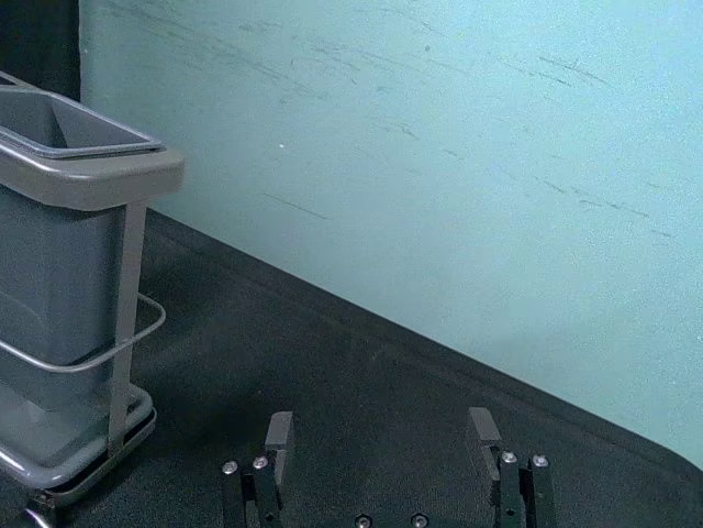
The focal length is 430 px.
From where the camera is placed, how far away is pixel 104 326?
18.2 centimetres

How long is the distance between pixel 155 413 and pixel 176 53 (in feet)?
2.202

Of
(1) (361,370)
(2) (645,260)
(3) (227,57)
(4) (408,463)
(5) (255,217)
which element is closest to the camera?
(4) (408,463)

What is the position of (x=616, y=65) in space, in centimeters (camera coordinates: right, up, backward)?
(33.8, 25.4, -54.5)

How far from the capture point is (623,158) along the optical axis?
1.899ft

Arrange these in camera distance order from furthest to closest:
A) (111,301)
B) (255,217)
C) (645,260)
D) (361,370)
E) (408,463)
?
(255,217) > (645,260) > (361,370) > (408,463) > (111,301)

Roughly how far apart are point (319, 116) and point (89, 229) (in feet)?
1.888

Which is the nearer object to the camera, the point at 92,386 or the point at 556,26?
the point at 92,386

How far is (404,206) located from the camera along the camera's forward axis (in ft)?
2.283

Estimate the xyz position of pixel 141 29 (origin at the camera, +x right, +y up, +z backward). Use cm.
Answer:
(-35.4, 39.9, -72.5)

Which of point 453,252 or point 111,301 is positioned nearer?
point 111,301

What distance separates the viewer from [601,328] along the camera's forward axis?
66.7 centimetres

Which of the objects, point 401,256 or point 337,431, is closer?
point 337,431

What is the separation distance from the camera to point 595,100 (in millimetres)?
565

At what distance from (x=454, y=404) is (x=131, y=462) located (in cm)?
23.5

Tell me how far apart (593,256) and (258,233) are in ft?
1.815

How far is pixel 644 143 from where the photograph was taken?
0.565 m

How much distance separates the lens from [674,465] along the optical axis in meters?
0.367

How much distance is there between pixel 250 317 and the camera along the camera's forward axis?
1.207 ft

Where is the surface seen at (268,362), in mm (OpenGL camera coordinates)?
(-62, -74, -328)

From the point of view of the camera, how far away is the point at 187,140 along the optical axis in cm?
77.1

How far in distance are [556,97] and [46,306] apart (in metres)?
0.620

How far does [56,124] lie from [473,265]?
23.93 inches
